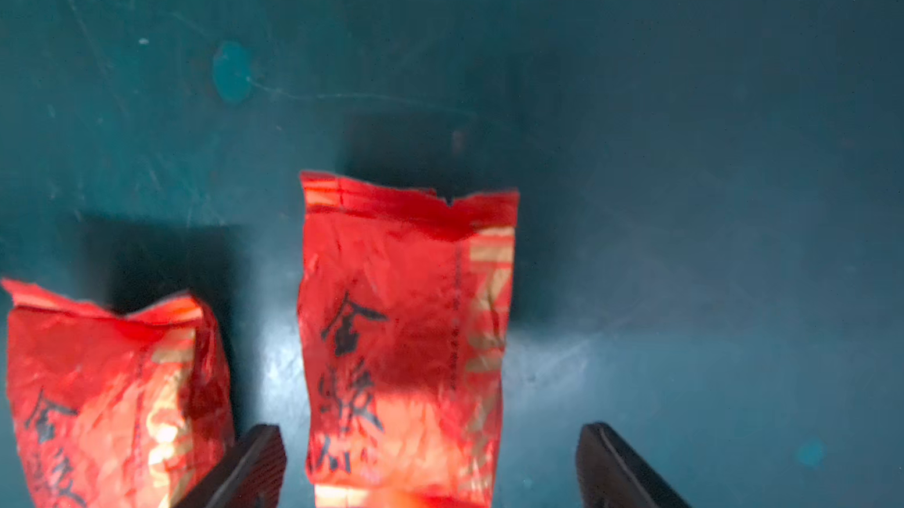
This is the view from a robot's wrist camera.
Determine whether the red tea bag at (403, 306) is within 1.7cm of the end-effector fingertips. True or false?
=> False
